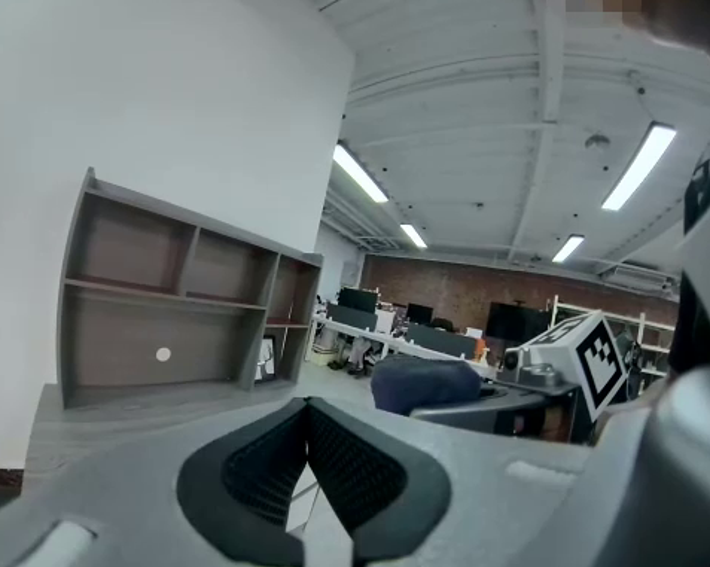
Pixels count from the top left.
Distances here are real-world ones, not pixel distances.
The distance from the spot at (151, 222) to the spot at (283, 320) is 646 millimeters.
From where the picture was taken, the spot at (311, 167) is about 1070 millimeters away.
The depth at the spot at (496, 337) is 4626 millimeters.
